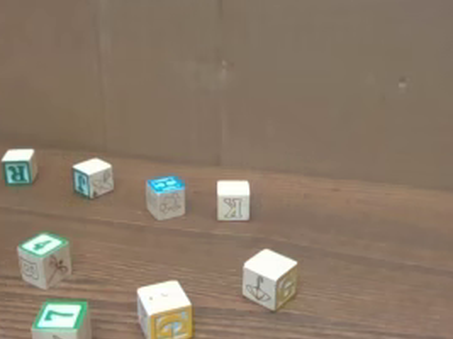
(1) Looking at the picture, what's the actual width of the white cube at pixel (268,282) in metres?
Solution: Approx. 0.044 m
(2) In three-dimensional space, how far apart are the white cube at pixel (268,282) and the pale cube at pixel (61,324) in metres?
Solution: Approx. 0.146 m
